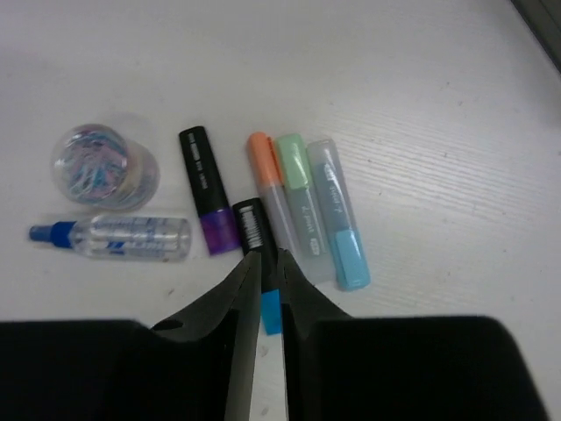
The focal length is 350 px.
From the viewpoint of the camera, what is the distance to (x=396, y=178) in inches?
10.93

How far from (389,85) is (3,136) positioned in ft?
1.11

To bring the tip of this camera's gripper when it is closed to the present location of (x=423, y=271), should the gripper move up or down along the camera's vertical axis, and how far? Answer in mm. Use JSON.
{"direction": "down", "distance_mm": 26}

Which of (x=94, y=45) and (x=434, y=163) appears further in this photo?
(x=94, y=45)

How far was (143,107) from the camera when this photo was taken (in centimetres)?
29.8

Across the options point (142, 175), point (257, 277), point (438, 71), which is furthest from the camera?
point (438, 71)

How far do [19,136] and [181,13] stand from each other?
0.18 metres

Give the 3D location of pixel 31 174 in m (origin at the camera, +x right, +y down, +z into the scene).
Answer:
(-0.220, -0.033, 0.300)

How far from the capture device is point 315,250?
0.867ft

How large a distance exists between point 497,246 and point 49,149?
0.38 meters

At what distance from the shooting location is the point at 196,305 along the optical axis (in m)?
0.09

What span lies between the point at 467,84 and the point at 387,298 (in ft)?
0.61

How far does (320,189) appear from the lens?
269 mm

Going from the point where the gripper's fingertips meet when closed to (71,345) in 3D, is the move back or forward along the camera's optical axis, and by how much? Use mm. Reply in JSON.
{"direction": "back", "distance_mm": 117}

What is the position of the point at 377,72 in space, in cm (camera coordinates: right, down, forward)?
(7.9, -11.7, 28.6)

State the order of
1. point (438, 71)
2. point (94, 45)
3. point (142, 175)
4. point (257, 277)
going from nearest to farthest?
point (257, 277) < point (142, 175) < point (438, 71) < point (94, 45)

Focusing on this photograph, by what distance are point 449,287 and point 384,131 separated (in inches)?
5.26

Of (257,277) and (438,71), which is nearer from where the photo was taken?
(257,277)

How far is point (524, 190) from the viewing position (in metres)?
0.27

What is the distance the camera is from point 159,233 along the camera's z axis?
10.77 inches

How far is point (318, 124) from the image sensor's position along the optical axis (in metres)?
0.29

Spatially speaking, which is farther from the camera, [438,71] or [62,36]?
[62,36]

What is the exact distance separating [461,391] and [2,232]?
372mm

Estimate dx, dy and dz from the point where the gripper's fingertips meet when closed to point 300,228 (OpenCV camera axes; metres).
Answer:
(0.019, -0.008, 0.115)

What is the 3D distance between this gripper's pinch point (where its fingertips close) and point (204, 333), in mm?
85

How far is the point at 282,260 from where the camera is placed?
0.13 meters

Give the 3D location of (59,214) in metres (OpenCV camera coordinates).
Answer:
(-0.192, 0.001, 0.295)
